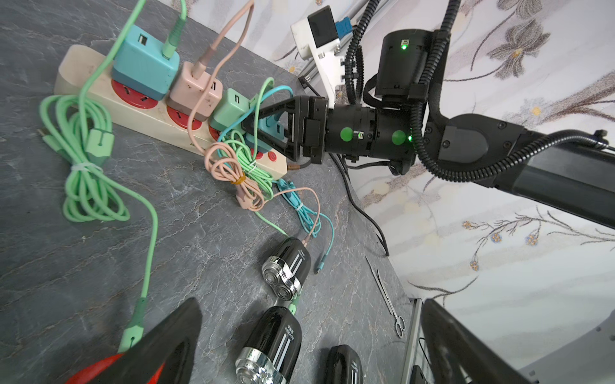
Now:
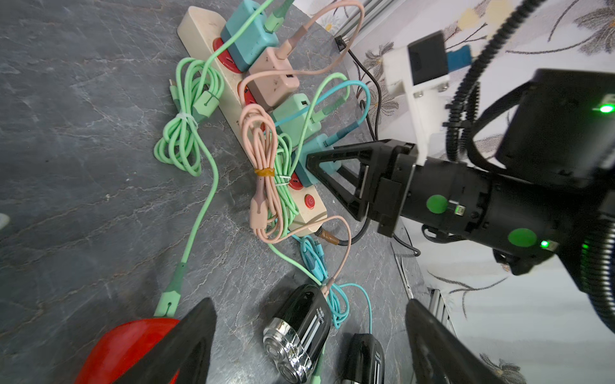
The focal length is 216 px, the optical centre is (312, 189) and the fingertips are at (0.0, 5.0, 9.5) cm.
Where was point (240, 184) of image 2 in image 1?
[210, 216]
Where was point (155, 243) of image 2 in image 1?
[129, 276]
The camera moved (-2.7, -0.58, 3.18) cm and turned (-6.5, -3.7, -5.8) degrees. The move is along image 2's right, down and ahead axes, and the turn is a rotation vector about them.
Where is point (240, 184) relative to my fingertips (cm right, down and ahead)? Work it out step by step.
Match in image 1: (210, 216)
Lens distortion: small
With the camera's turn undone = (210, 216) rotated by (6.5, 3.7, 5.8) degrees = (226, 182)
Disparity in x = 226 - 240 = -14 px
Pixels from centre = 226 - 312 = -86 px
Depth = (focal length * move right - pixels from centre * move ahead) / disparity = (216 * (-2.7) - (-86) * 3.18) / (-14) = (-583.2 - (-273.48)) / (-14) = -309.72 / (-14) = 22.1 cm
Right of the camera = (x - centre x) * depth / focal length = (240 - 312) * 22.1 / 216 = -7.4 cm
Down from the camera = (y - centre y) * depth / focal length = (184 - 189) * 22.1 / 216 = -0.5 cm
Offset = (right, down, depth) - fingertips = (-7.4, -0.5, 22.1) - (0.0, 5.0, 9.5) = (-7.4, -5.5, 12.6) cm
Between the fingers? no
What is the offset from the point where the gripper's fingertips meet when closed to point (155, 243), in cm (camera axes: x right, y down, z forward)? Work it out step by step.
Match in image 1: (129, 276)
Lens distortion: small, but non-square pixels can throw off triangulation
Depth by eye ≈ 15.3 cm
Right of the camera ≈ -11.2 cm
Down from the camera ≈ 3.6 cm
Offset = (right, down, depth) - fingertips = (-11.2, 3.6, 15.3) - (0.0, 5.0, 9.5) = (-11.2, -1.4, 5.8) cm
Between the fingers? no
